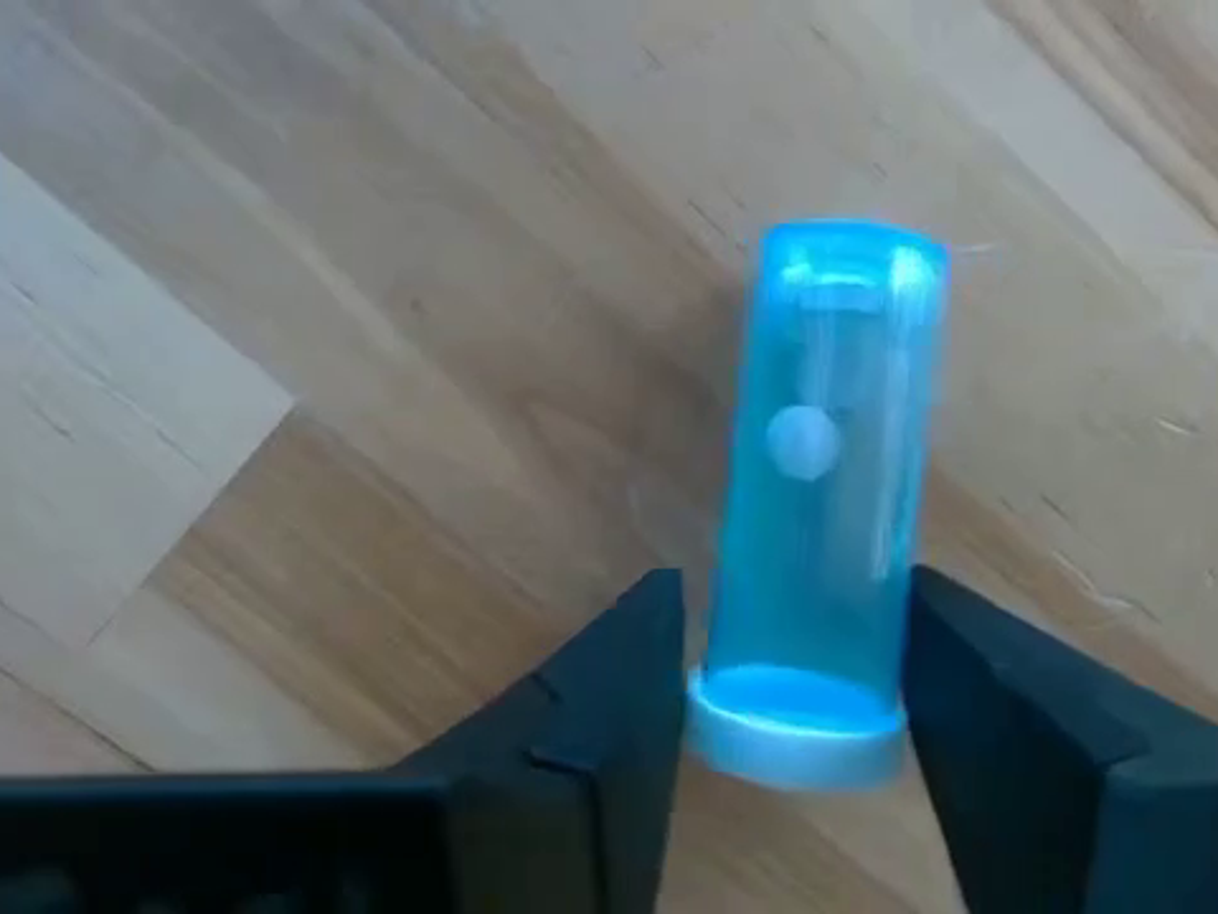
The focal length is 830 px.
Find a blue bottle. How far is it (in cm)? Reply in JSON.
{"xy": [795, 727], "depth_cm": 9.0}
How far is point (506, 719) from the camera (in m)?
0.066
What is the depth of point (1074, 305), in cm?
11.5
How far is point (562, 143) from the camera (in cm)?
10.9
